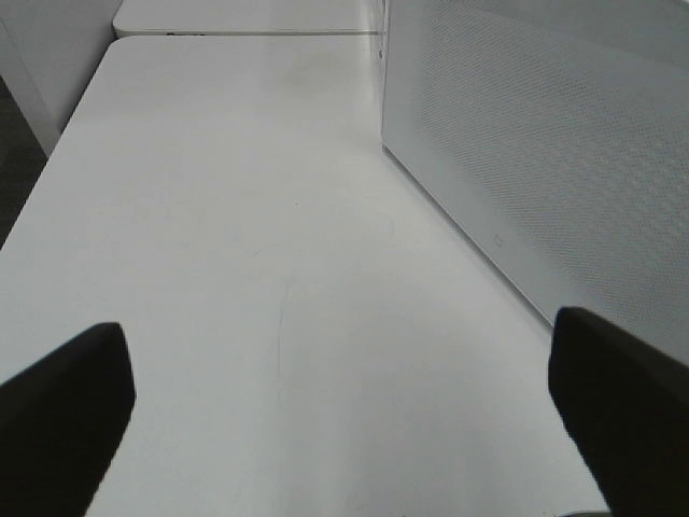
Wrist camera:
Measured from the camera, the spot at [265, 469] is 33.5 cm away.
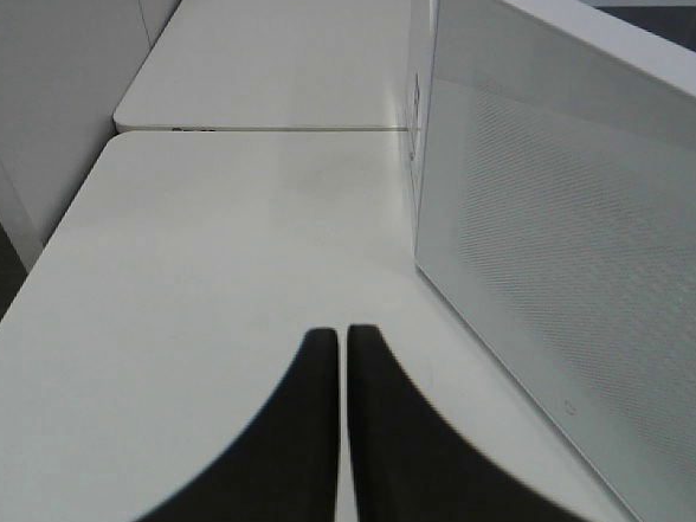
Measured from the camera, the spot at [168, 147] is 65.2 cm away.
